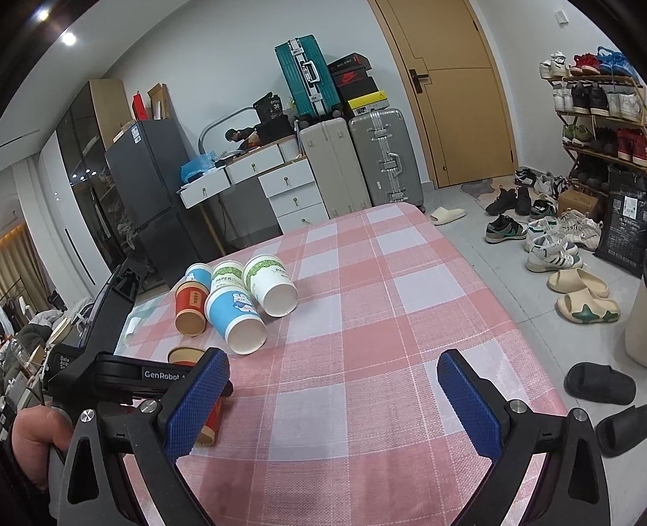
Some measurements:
[request] What is the depth value of the spot at (358, 326), in cm? Digits only.
[reply] 28.0
[request] how far away is the spot at (451, 413) from the spot at (272, 198)
Report lengths in cm. Digits only.
[reply] 168.0
[request] Quick one: depth of the spot at (494, 133), in cm? Digits only.
[reply] 172.5
[request] What's nearer the camera in this picture, the spot at (451, 413) or the spot at (359, 409)?
[reply] spot at (451, 413)
[request] Is it more than 3.2 centimeters from the camera to the spot at (461, 414)? Answer yes or no.
[reply] yes
[request] the depth at the spot at (309, 444), in cm? Digits only.
[reply] 17.1
[request] Estimate the distance from the camera to the spot at (272, 198). Report lengths in cm. Digits only.
[reply] 167.5
